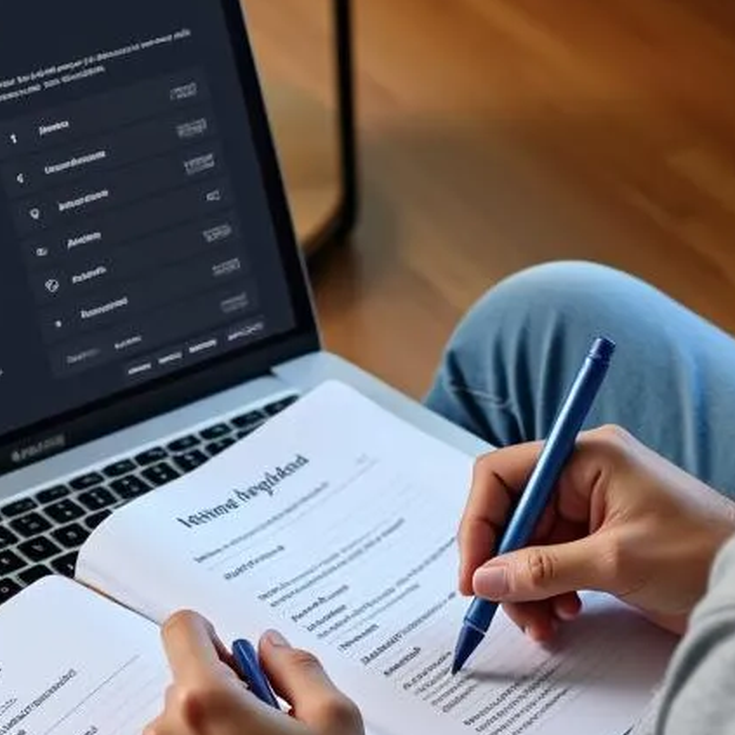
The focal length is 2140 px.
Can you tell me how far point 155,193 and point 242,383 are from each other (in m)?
0.14

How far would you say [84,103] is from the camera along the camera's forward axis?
132 cm

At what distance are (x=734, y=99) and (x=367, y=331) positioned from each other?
30.8 inches

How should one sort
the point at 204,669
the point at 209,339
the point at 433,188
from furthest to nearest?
1. the point at 433,188
2. the point at 209,339
3. the point at 204,669

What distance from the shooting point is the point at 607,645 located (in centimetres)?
112

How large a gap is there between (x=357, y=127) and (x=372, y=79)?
18 centimetres

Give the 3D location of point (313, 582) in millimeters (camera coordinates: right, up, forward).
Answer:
(-29, -118, 1164)

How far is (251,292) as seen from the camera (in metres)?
1.39

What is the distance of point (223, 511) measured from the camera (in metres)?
1.20

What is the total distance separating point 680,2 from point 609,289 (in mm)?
1934

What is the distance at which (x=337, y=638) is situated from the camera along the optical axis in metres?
1.13

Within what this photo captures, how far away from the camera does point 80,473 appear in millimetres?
1308

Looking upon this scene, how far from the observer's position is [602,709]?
3.55 ft

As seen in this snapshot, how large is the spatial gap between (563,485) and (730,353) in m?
0.27

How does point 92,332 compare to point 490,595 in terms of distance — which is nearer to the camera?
point 490,595

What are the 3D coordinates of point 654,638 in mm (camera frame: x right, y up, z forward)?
(150, -142, 1121)

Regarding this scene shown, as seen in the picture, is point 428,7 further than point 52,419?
Yes

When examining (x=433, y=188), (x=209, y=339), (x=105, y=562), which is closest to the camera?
(x=105, y=562)

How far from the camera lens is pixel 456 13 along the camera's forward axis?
3.19 m

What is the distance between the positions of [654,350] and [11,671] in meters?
0.49

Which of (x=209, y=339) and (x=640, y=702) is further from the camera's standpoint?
(x=209, y=339)

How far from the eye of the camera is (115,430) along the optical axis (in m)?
1.35

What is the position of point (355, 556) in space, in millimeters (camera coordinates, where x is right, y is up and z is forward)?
(-7, -105, 1188)
